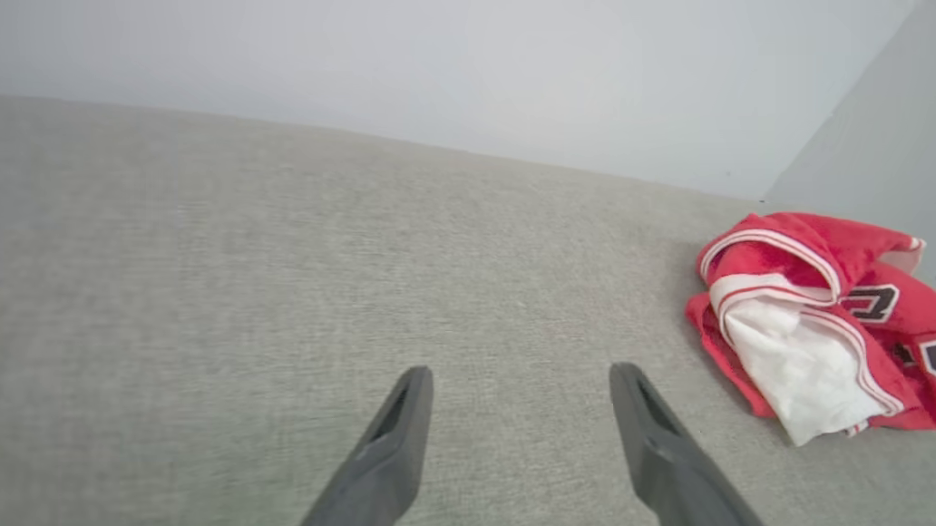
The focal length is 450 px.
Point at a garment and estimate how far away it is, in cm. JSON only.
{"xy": [846, 349], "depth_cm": 23.3}
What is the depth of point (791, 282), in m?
0.25
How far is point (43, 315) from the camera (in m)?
0.16
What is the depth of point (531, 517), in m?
0.17
